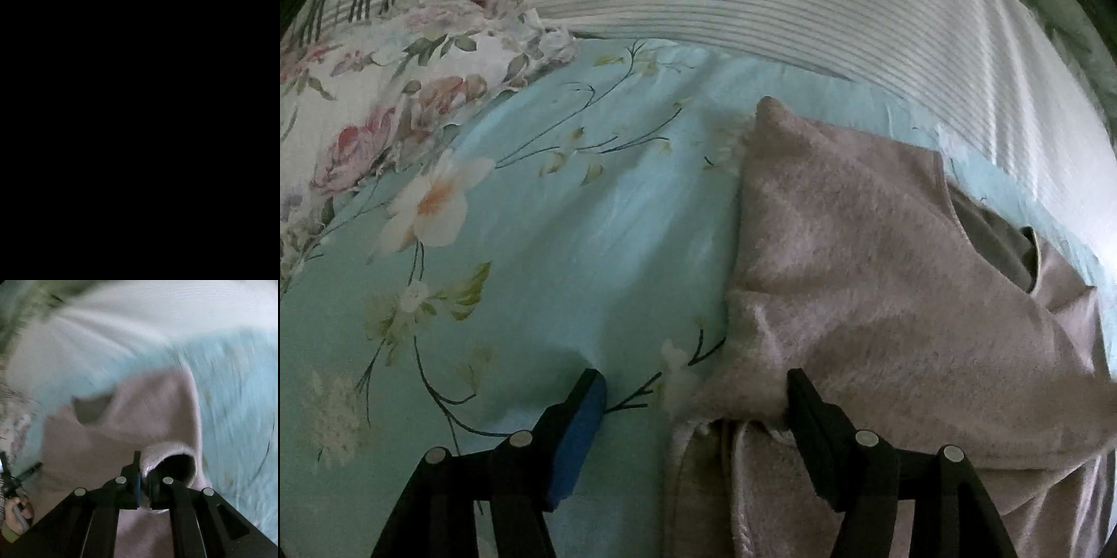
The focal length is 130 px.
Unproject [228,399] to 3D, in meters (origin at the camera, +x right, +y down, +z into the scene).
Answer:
(0.150, -0.033, 0.183)

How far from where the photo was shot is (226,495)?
111mm

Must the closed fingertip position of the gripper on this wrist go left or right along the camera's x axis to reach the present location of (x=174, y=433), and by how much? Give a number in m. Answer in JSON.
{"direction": "right", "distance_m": 0.050}

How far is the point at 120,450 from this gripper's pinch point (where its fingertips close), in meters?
0.108

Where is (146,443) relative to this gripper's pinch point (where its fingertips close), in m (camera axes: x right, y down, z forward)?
(0.007, 0.002, 0.083)

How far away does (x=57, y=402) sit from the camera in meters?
0.464

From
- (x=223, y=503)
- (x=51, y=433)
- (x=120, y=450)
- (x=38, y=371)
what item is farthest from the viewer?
(x=38, y=371)

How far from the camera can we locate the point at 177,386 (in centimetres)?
23.3

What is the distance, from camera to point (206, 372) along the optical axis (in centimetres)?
23.3

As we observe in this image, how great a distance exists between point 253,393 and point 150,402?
0.197m

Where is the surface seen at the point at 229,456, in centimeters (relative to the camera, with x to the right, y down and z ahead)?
(11.9, 5.0, 13.9)

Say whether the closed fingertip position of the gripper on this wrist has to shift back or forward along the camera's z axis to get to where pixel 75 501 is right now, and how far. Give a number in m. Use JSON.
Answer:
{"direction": "back", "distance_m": 0.069}

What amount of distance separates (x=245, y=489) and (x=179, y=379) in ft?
0.713

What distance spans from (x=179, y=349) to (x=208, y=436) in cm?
26.9

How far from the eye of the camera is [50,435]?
351 millimetres

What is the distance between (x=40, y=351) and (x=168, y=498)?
1.946 ft

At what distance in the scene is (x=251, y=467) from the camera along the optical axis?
0.112 m

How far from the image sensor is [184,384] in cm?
22.8

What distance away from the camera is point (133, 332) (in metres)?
0.336

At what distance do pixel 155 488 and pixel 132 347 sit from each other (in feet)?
1.323

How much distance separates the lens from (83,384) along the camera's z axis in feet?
1.398

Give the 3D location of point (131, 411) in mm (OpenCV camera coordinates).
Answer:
(-14, -16, 261)

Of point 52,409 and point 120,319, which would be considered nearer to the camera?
point 120,319

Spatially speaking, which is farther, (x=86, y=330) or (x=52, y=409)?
(x=52, y=409)

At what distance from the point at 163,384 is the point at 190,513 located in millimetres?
235

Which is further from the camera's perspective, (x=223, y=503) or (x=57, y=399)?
(x=57, y=399)

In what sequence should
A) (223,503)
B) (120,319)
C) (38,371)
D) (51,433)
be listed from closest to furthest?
1. (223,503)
2. (120,319)
3. (51,433)
4. (38,371)
